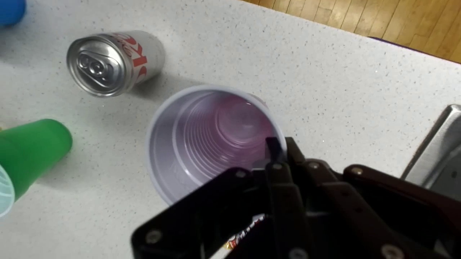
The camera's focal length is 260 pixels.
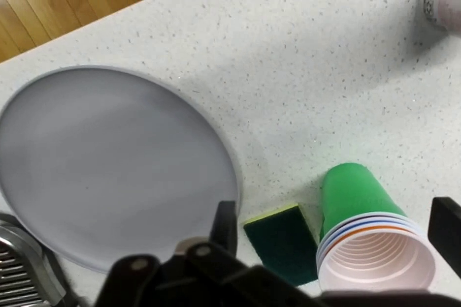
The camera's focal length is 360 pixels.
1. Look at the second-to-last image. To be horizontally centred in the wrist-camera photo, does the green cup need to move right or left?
right
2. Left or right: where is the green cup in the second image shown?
right
